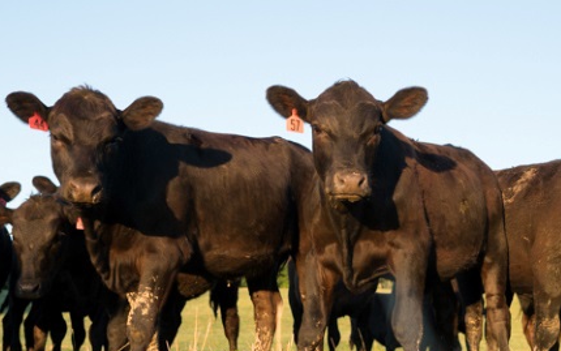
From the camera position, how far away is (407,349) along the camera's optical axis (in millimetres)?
8514

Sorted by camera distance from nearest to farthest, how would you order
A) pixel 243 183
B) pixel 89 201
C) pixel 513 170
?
pixel 89 201
pixel 243 183
pixel 513 170

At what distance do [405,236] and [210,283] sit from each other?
2419 millimetres

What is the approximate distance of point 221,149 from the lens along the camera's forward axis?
10.5 metres

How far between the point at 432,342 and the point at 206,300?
92.1 feet

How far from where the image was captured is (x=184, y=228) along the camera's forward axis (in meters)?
9.67

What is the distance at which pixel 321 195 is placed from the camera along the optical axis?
9.14 m

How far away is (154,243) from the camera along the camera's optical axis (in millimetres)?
9416

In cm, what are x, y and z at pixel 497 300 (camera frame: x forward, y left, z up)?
(1102, -233, -134)

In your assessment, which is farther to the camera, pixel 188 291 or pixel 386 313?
pixel 386 313

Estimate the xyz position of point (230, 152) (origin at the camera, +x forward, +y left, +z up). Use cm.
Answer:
(1051, 51, 24)

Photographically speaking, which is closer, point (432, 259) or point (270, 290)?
point (432, 259)

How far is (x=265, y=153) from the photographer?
10.9 metres

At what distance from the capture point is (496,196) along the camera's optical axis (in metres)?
11.3

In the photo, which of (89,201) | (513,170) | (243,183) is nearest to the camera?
(89,201)

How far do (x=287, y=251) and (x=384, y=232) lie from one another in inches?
84.1

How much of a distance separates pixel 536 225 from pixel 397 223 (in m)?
2.74

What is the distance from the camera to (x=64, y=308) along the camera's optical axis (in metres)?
14.2

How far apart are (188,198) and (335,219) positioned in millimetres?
1666

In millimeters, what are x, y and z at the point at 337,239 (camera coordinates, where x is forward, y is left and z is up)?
(8943, -494, -555)

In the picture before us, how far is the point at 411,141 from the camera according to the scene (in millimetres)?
10513

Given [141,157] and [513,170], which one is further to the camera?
[513,170]

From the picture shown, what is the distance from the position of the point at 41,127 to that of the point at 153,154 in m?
1.14
